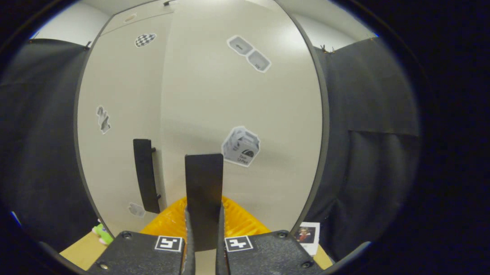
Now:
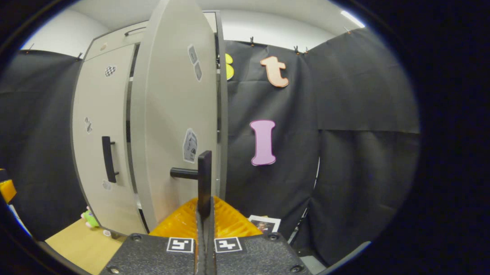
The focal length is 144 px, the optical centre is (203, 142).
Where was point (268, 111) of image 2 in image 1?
hidden
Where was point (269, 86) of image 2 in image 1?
hidden
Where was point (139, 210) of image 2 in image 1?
hidden
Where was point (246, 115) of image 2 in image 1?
hidden
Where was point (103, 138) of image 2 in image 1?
[136, 141]
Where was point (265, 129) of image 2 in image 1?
hidden
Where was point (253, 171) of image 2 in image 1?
hidden
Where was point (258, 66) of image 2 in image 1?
hidden
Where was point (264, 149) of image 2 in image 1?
hidden
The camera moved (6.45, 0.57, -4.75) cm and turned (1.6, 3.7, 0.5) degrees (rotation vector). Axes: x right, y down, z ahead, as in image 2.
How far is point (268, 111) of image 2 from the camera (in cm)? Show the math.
Same point in image 1: hidden, so can't triangulate
Depth ≈ 36.0 cm
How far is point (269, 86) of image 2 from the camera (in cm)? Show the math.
Same point in image 1: hidden, so can't triangulate
Depth ≈ 35.4 cm
